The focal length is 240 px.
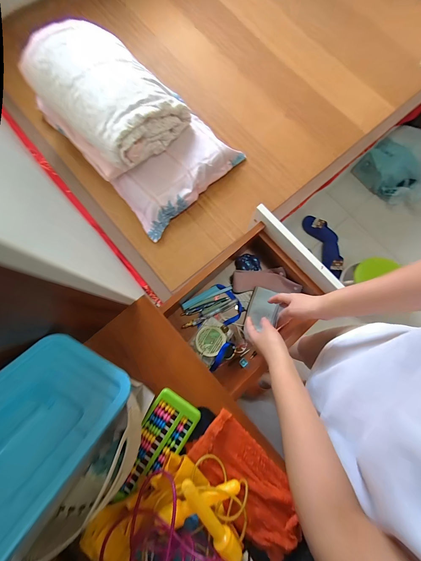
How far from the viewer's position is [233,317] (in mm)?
685

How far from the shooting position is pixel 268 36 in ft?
3.950

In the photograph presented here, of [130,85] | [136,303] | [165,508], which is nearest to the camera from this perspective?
[165,508]

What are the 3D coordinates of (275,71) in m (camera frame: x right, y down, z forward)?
(0.317, -1.023, 1.152)

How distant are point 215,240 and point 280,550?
2.628ft

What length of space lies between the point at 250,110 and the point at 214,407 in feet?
3.971

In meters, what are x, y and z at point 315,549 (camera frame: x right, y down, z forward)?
(0.109, 0.278, 0.244)

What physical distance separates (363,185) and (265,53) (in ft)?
3.088

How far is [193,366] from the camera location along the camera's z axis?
1.633ft

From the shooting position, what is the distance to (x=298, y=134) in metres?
1.057

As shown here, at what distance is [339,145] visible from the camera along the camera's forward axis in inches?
40.76

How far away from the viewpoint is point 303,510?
262 mm

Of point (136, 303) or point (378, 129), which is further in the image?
point (378, 129)

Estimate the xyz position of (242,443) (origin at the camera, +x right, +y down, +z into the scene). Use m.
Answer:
(0.063, 0.322, 0.466)

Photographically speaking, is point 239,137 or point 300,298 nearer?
point 300,298

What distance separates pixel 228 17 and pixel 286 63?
0.426 m

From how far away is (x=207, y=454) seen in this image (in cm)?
44.8

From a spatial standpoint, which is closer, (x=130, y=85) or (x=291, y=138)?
(x=130, y=85)

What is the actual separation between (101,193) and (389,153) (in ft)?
5.283

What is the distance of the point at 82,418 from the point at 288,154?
112.0 centimetres

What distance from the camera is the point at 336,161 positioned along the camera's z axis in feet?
3.315

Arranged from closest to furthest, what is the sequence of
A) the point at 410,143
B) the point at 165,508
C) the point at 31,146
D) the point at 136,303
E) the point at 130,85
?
the point at 165,508
the point at 136,303
the point at 130,85
the point at 31,146
the point at 410,143

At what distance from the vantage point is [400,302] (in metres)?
0.369
